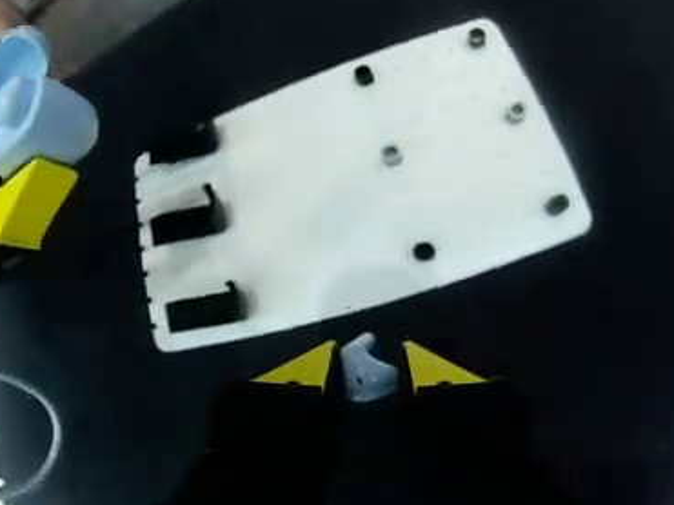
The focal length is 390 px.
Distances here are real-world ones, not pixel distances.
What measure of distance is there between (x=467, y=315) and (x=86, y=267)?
1.029ft

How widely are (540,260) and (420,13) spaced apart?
0.633 ft

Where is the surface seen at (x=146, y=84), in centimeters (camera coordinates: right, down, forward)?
(-18.6, -15.1, 30.7)

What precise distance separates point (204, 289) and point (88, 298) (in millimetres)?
141

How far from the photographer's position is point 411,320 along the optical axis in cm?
21.3

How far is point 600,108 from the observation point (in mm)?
192

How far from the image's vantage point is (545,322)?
0.191 m

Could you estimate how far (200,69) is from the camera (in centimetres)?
28.7

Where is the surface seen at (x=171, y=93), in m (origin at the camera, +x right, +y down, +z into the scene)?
(-0.148, -0.132, 0.293)

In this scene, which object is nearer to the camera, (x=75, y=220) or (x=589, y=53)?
(x=589, y=53)

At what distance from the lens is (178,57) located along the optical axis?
29.9cm

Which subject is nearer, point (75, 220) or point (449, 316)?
point (449, 316)

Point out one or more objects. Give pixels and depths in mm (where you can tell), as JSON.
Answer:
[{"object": "white board", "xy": [375, 175], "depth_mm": 224}, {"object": "small white earbud", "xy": [364, 364]}, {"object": "pale blue earbud case", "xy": [42, 120]}]

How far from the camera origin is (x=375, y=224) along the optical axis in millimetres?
221

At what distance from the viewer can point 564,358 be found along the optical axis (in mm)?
185

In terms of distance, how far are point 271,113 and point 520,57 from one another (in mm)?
175

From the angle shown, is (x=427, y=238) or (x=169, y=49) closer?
(x=427, y=238)

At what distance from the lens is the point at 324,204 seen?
23.2 cm
